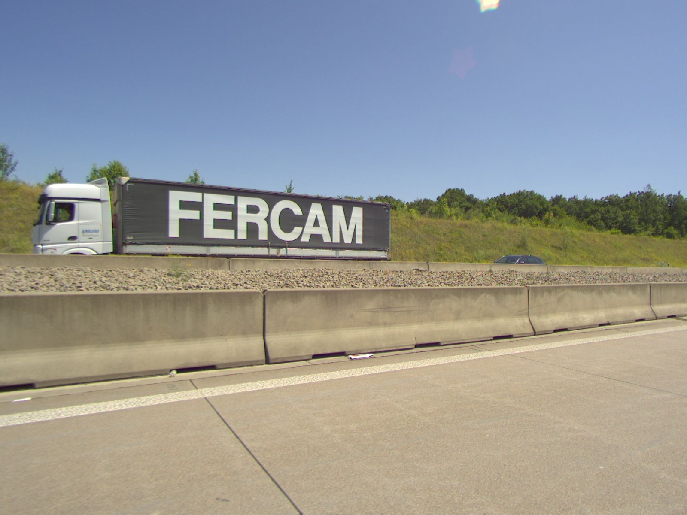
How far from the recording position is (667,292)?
1345 cm

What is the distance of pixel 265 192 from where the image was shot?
20016 mm

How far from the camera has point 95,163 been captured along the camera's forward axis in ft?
114

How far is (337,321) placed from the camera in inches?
268

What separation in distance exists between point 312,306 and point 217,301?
147 cm

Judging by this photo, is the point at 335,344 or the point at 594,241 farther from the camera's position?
the point at 594,241

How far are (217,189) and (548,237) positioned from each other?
51710mm

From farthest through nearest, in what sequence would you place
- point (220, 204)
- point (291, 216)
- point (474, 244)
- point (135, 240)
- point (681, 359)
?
point (474, 244) > point (291, 216) > point (220, 204) > point (135, 240) > point (681, 359)

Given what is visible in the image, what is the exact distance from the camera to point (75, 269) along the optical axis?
7453 millimetres

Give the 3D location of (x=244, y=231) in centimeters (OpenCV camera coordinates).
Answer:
(-461, -118, 1954)

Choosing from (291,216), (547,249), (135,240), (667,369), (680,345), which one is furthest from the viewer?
(547,249)

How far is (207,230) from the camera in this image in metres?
18.6

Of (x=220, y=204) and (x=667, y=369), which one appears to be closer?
(x=667, y=369)

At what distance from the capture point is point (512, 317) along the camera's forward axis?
901 centimetres

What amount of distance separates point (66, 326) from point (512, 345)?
6.87 m

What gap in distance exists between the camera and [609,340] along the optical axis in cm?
827

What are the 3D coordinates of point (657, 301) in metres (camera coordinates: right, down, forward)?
(9.57, 1.28, 12.98)

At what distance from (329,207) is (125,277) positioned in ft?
50.8

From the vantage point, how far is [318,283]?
830 centimetres

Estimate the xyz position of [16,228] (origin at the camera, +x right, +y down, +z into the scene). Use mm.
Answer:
(-19653, -1650, 25234)

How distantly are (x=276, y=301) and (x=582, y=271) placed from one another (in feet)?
43.0

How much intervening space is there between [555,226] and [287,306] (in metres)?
65.3

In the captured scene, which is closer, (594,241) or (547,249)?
(547,249)
